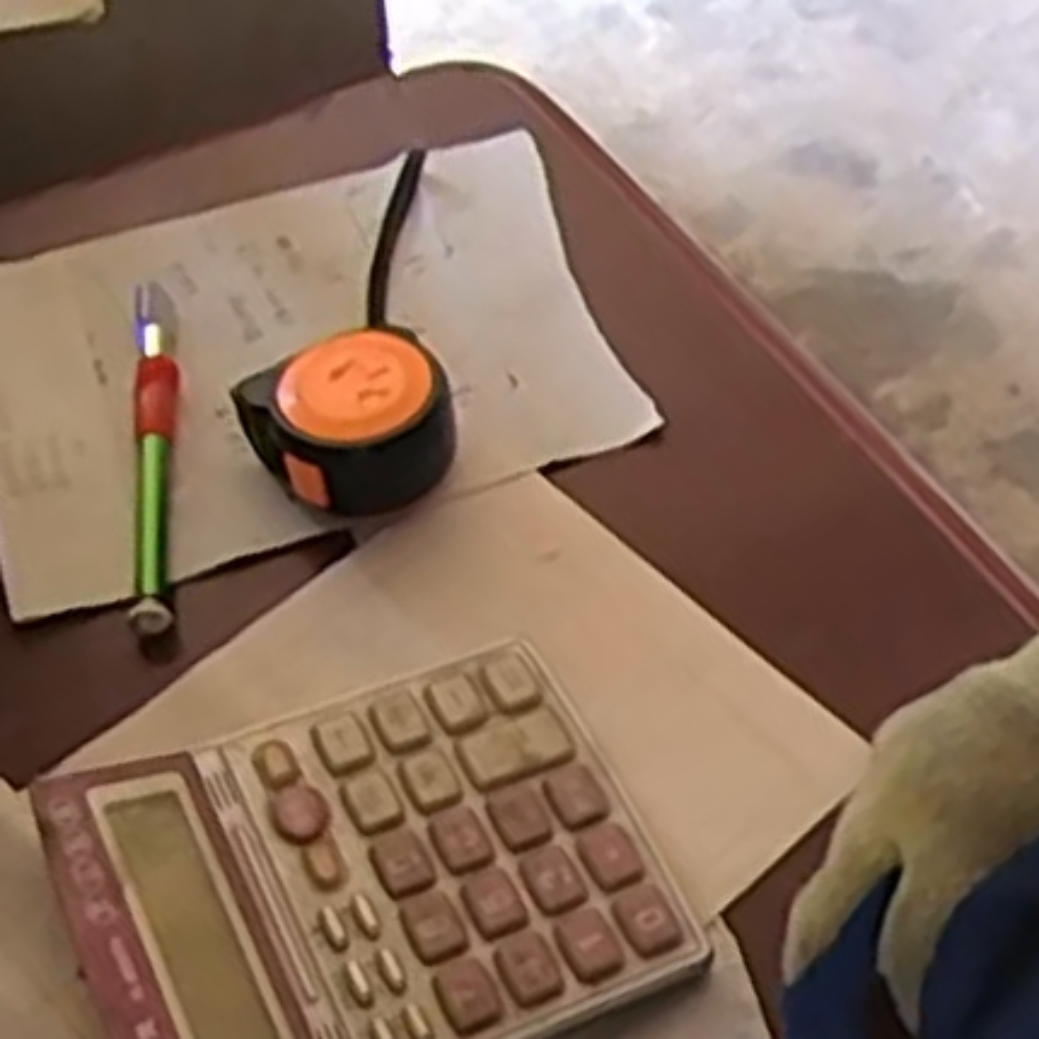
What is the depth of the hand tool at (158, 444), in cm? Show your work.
Edges: (158, 285), (151, 649)
Real span across the view ≈ 13.5 cm
Apparent span = √((158 − 151)² + (649 − 285)²) = 364 px
Focal length ≈ 1610 px
Depth = focal length × real span ÷ apparent span = 1610 × 13.5 ÷ 364 = 59.7 cm
